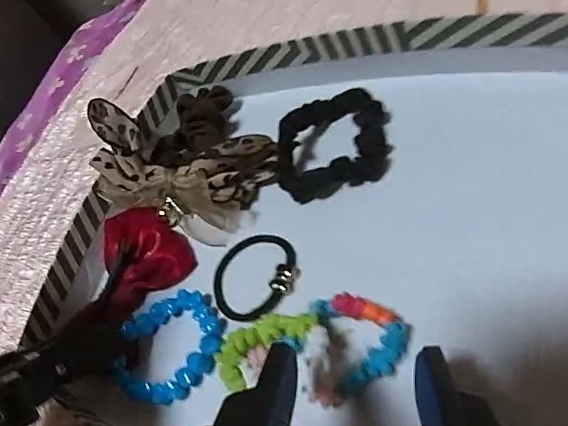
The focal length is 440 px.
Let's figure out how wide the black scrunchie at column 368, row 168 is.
About 0.055 m.
